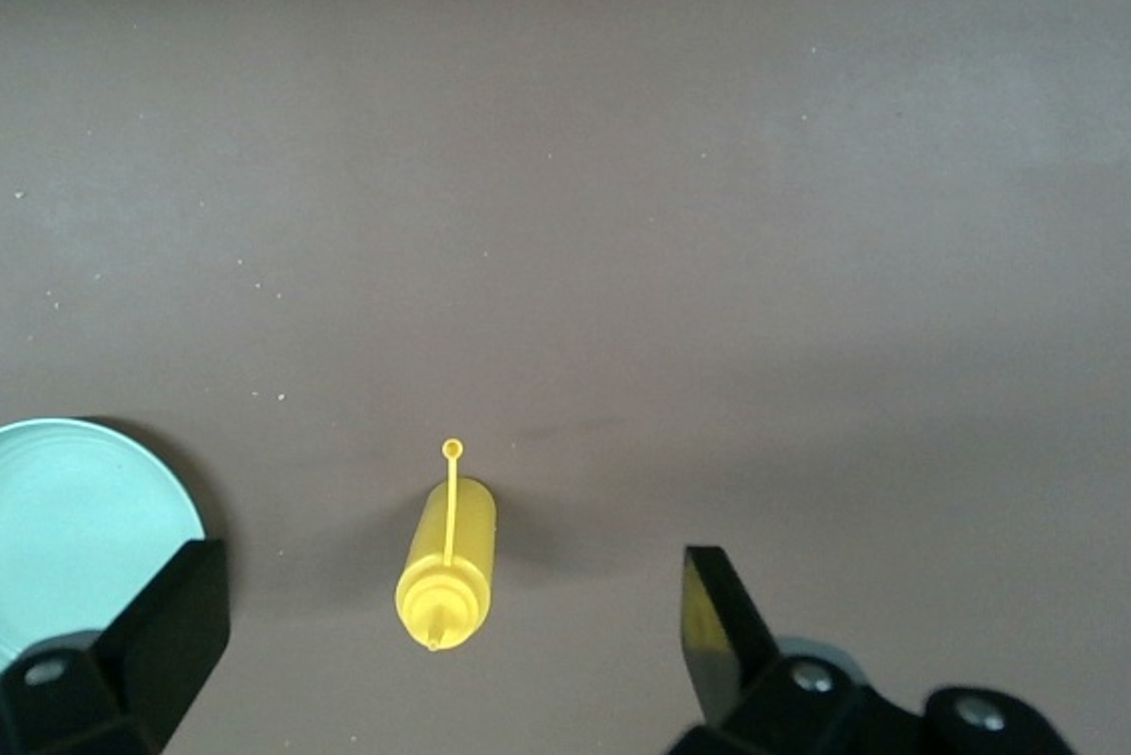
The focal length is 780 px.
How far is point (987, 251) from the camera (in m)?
0.523
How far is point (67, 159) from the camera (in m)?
0.520
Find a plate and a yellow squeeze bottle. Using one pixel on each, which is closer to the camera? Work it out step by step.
Plate: pixel (43, 525), depth ~ 52.1 cm
Yellow squeeze bottle: pixel (443, 589), depth ~ 37.6 cm
Depths: 37.6 < 52.1
Answer: yellow squeeze bottle
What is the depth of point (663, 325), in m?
0.524
